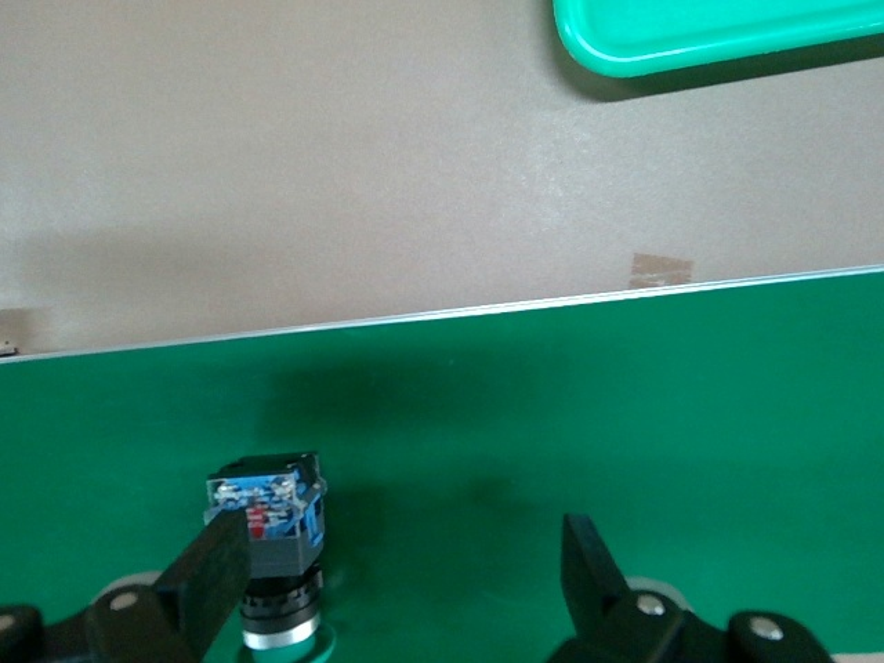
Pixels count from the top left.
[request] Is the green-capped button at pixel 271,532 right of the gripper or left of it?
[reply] Left.
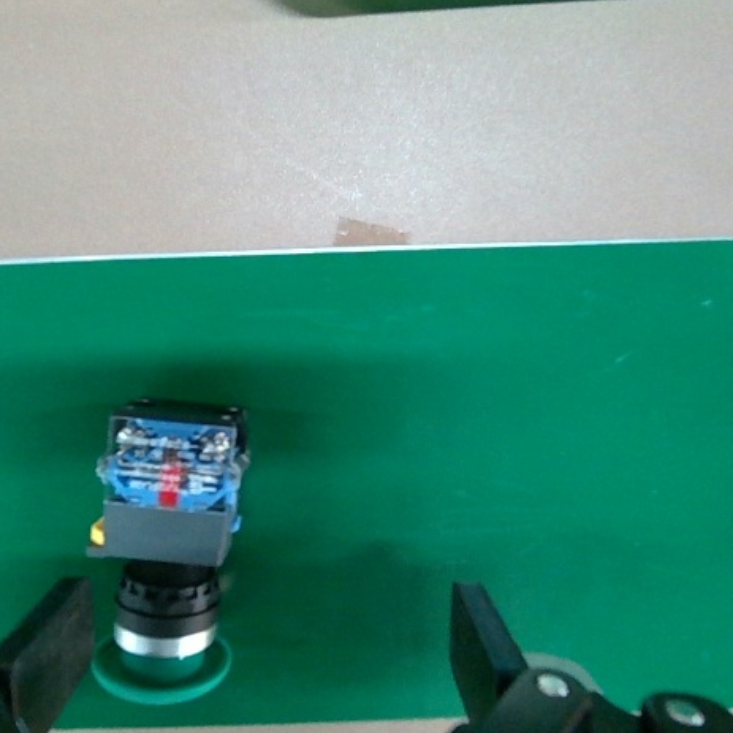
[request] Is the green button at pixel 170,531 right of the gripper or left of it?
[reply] Left.
